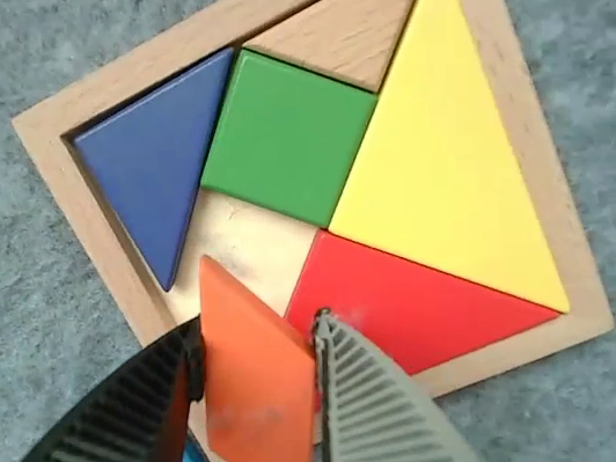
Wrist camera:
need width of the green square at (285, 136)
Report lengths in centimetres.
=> 3.5 centimetres.
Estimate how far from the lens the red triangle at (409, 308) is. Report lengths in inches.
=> 5.6 inches.
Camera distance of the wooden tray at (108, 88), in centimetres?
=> 13.3 centimetres.
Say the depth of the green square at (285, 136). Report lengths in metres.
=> 0.132 metres.
